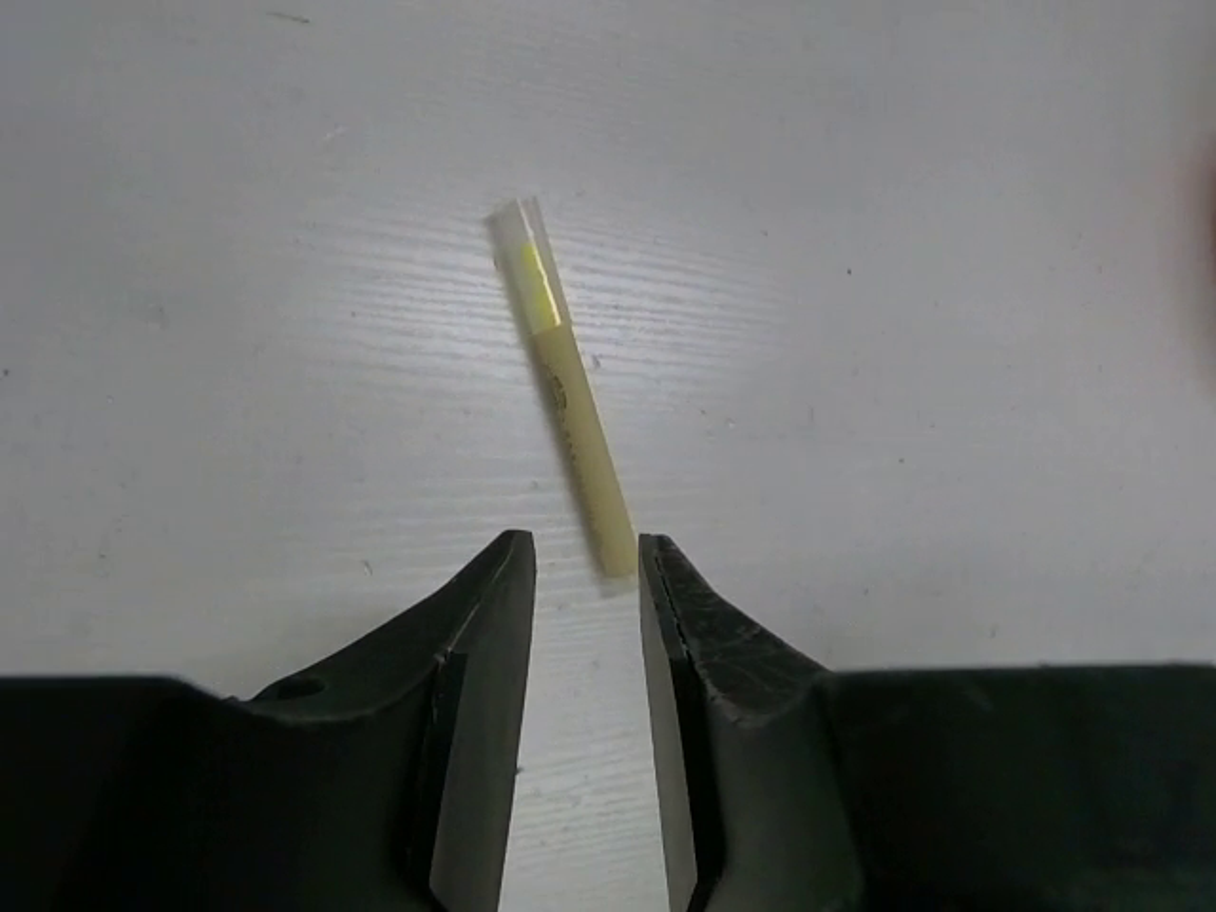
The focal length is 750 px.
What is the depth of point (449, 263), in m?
0.211
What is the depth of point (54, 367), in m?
0.174
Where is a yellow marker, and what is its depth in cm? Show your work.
Pixel: (521, 242)
Opposite edges: (509, 203), (618, 575)
Size in the image = sqrt((618 - 509)^2 + (575 - 203)^2) = 388 px
Physical size ≈ 11.6 cm
Depth = focal length * physical size / size in the image = 750 * 11.6 / 388 = 22.4 cm
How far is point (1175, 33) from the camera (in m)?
0.352
